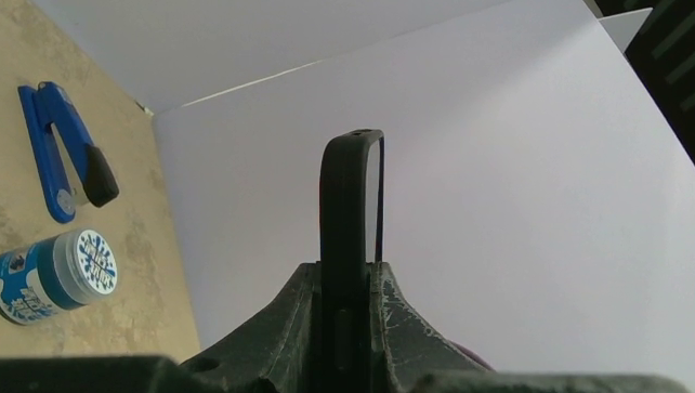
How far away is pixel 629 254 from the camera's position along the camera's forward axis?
0.782 meters

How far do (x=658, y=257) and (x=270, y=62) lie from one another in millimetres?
787

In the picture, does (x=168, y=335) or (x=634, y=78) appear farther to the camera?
(x=634, y=78)

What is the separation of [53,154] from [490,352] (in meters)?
0.672

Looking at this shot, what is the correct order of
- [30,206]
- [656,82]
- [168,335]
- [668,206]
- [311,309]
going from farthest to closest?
1. [656,82]
2. [668,206]
3. [168,335]
4. [30,206]
5. [311,309]

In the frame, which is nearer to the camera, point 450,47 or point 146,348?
point 146,348

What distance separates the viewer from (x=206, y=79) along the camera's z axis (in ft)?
2.890

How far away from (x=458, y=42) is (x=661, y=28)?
2.856 meters

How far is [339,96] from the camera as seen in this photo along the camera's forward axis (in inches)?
36.09

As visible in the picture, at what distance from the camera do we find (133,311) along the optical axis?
588 mm

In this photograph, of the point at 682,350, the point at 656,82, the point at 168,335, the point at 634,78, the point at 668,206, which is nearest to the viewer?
the point at 168,335

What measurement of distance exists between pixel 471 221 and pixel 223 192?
456 millimetres

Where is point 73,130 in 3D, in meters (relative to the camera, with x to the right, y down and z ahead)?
(-0.288, -0.070, 0.501)

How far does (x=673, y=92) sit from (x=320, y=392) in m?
3.673

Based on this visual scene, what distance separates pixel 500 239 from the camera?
0.809 meters

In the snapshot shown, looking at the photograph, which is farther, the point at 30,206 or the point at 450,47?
the point at 450,47

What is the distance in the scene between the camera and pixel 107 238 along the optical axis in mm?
583

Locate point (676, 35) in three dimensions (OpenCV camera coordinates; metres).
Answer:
(2.120, -1.040, 2.855)

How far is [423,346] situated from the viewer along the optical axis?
8.0 centimetres

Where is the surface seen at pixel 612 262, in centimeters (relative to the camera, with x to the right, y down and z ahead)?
(46.0, 11.5, 78.1)

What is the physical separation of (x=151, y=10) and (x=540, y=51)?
0.715 metres

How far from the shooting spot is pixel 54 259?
37.8 centimetres

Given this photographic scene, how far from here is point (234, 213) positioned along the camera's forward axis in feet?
2.813
